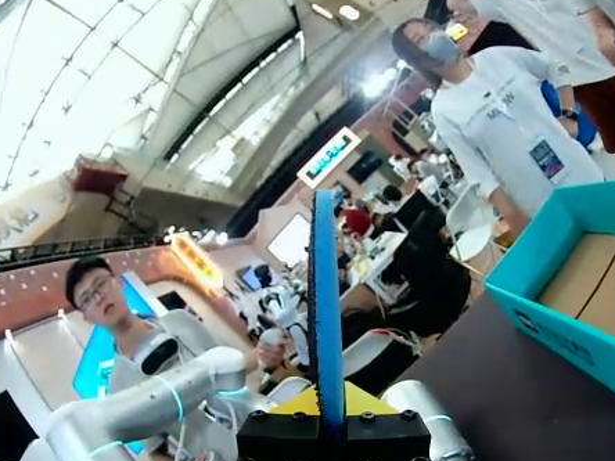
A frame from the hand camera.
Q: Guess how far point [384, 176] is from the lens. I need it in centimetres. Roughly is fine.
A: Its depth is about 700 centimetres.
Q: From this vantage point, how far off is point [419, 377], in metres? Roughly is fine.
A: Depth: 0.66 metres.
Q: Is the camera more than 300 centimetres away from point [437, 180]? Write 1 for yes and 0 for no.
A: 1
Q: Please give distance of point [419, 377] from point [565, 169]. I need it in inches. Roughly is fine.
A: Best guess: 30 inches.
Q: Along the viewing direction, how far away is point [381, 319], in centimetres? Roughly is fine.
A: It's about 151 centimetres away.
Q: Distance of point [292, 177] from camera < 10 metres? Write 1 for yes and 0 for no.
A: 1
